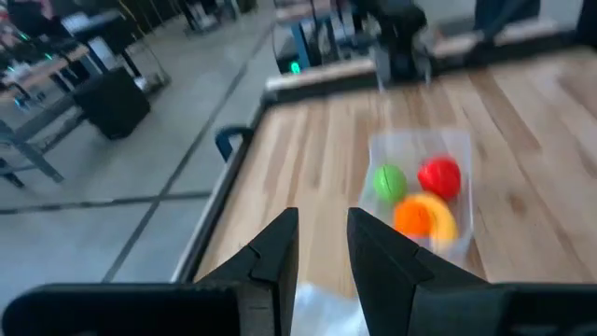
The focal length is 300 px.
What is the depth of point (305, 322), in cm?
33.9
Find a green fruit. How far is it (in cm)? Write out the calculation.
Position in the image: (388, 178)
Opposite edges: (390, 165), (390, 202)
Apparent span = 202 - 165 = 37 px
Actual span ≈ 5.5 cm
Distance from the camera = focal length × actual span / apparent span = 300 × 5.5 / 37 = 44.6 cm
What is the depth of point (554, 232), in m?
0.362
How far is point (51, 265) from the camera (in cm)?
201.1
